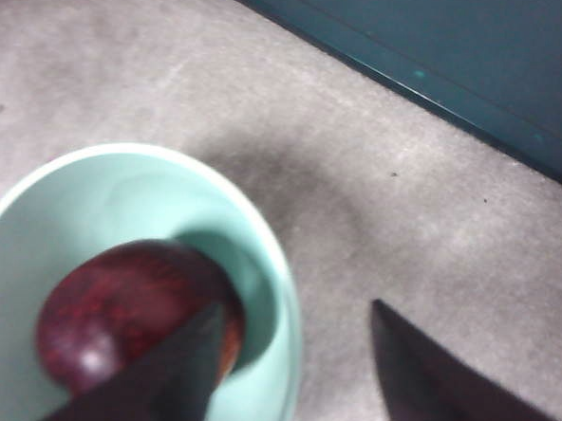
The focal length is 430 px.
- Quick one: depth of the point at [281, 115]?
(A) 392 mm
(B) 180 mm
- B
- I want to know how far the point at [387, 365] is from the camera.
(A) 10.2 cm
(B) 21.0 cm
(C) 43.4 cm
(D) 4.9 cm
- A
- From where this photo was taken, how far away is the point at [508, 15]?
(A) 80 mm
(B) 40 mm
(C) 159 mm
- C
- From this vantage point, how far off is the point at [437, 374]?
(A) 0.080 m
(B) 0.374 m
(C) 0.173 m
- A
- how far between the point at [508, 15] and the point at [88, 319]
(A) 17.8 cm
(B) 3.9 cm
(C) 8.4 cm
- A
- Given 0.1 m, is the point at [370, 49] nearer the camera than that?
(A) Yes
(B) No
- B
